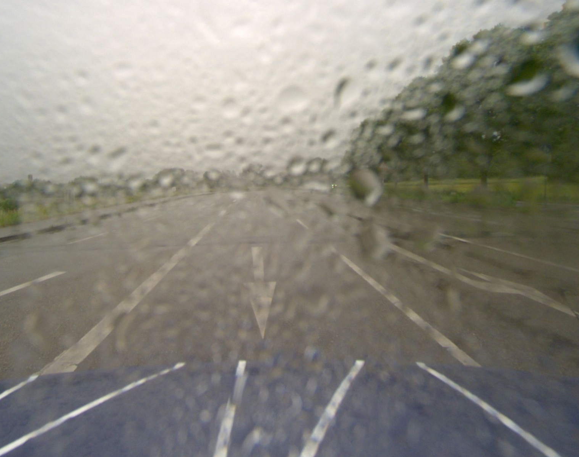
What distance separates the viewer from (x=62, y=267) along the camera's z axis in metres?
7.36

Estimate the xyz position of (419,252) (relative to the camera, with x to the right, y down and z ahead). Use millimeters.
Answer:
(2752, 478, 8175)

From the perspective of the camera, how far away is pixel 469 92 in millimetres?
24689

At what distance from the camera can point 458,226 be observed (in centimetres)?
1246

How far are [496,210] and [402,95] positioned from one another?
21649 millimetres

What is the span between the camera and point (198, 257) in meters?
7.81

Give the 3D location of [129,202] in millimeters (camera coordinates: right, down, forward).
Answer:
(-13494, -2129, 27445)

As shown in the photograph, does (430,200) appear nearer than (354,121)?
Yes

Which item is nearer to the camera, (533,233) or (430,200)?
(533,233)

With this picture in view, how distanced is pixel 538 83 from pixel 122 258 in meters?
21.1

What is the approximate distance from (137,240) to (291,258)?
5.69m

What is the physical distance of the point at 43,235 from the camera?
1254cm

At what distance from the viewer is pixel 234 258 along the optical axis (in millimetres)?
7728

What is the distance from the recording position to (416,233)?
10.8 metres

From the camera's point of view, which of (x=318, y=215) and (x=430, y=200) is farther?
(x=430, y=200)

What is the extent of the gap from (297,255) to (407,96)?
3369cm

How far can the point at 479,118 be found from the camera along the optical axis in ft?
79.1

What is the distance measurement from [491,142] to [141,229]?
25.2 metres

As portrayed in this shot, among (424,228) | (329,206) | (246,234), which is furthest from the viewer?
(329,206)

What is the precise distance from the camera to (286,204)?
949 inches

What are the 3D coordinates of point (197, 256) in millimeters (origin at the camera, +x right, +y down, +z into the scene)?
(-2180, 640, 7914)

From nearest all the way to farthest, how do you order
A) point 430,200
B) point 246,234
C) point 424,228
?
point 246,234, point 424,228, point 430,200

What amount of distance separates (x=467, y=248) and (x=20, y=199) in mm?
69430
